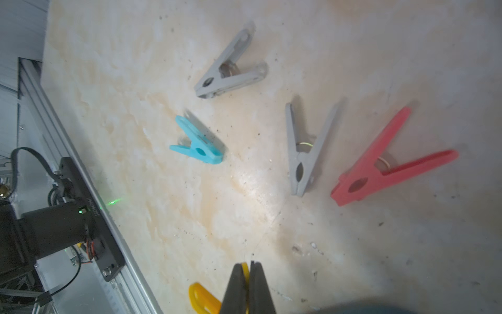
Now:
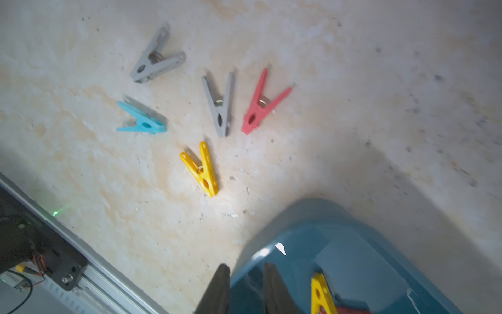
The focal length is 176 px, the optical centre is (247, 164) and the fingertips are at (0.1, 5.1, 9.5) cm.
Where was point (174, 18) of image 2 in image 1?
[263, 16]
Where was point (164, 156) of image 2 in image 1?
[214, 190]
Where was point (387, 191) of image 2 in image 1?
out of view
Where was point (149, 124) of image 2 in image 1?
[204, 152]
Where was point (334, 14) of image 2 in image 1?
out of view
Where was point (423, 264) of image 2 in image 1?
out of view
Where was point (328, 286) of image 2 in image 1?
out of view
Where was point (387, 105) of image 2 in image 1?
out of view
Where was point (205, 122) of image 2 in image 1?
[275, 165]
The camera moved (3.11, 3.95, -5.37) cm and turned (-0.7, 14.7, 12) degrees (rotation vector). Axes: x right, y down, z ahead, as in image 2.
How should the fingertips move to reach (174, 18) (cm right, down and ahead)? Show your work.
Match in image 1: (263, 16)
Lens distortion: small, but non-square pixels can throw off triangulation
Estimated depth: about 16.9 cm
Right of the camera: about -7.0 cm
Down from the camera: about -13.2 cm
From the fingertips = (right, down, depth) - fingertips = (-7.0, -13.2, 16.9) - (0.1, 5.1, 9.5) = (-7.1, -18.3, 7.4) cm
Between the fingers? no
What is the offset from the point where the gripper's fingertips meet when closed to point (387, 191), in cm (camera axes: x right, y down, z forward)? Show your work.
Match in image 1: out of view, so can't triangulate
Estimated depth: about 16.6 cm
Right of the camera: about 13.2 cm
Down from the camera: about 2.3 cm
From the fingertips = (right, down, depth) - fingertips = (13.2, 2.3, 16.6) - (0.1, 5.1, 9.5) = (13.1, -2.8, 7.1) cm
Between the fingers? no
